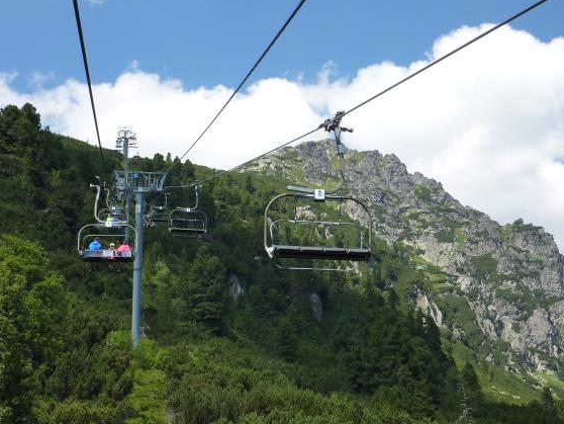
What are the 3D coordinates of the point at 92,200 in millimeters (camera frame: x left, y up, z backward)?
(19269, 1128, -62943)

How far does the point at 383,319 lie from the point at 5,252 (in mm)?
43557

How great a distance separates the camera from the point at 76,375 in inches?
1024

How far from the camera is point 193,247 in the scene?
75.7 meters

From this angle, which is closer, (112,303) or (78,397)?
(78,397)

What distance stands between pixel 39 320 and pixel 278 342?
41.4 metres

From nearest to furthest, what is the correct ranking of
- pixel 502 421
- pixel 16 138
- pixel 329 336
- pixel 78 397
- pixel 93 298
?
pixel 78 397 → pixel 93 298 → pixel 502 421 → pixel 16 138 → pixel 329 336

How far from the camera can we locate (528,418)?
52.6 meters

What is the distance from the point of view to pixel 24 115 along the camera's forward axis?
234ft

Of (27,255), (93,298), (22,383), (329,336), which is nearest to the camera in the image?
(22,383)

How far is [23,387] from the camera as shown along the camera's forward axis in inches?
786

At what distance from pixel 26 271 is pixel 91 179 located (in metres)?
46.0

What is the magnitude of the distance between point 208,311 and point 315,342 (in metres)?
18.4

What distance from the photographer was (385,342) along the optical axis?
196 ft

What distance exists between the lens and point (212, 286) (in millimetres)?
62688

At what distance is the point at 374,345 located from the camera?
6029 centimetres

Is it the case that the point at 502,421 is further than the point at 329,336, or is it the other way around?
the point at 329,336

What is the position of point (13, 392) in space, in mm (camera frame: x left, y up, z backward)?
(8555, -5737, -19711)

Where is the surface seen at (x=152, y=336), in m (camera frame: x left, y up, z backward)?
(8.69, -8.32, -41.37)

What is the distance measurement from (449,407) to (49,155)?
48970mm

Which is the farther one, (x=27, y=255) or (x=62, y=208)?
(x=62, y=208)

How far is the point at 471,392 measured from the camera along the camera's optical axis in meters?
61.7

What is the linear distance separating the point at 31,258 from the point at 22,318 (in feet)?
30.6
